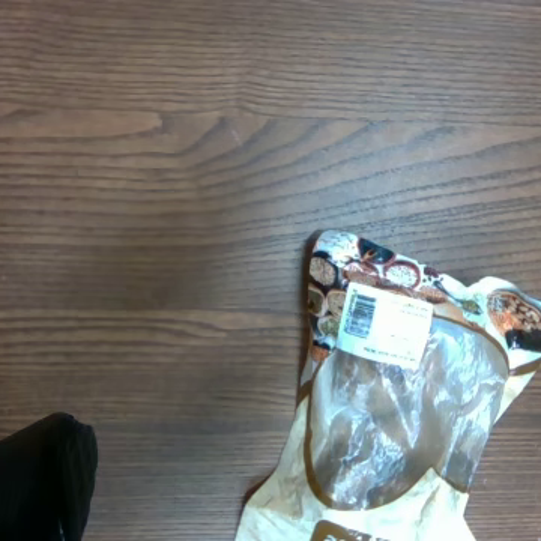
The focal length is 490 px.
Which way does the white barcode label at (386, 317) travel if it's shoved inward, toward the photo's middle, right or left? Left.
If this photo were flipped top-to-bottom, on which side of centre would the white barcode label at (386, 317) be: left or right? Right.
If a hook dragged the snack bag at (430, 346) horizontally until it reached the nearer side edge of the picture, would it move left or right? Right.
